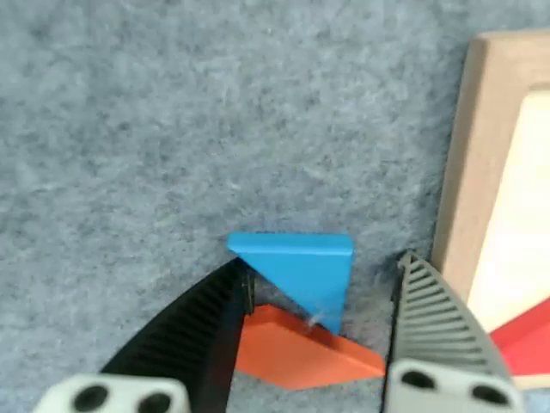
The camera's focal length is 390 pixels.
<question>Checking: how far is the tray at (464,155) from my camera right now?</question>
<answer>Looks like 0.091 m.</answer>
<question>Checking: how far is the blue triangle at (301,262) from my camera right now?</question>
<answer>Looks like 0.106 m.</answer>
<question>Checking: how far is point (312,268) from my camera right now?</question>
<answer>Looks like 0.107 m.</answer>
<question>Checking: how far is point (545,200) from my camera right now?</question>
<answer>Looks like 0.104 m.</answer>
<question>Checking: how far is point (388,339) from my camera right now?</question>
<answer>Looks like 0.136 m.</answer>
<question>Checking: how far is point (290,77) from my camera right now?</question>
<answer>Looks like 0.088 m.</answer>
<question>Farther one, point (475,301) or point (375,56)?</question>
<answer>Point (475,301) lies farther out.</answer>
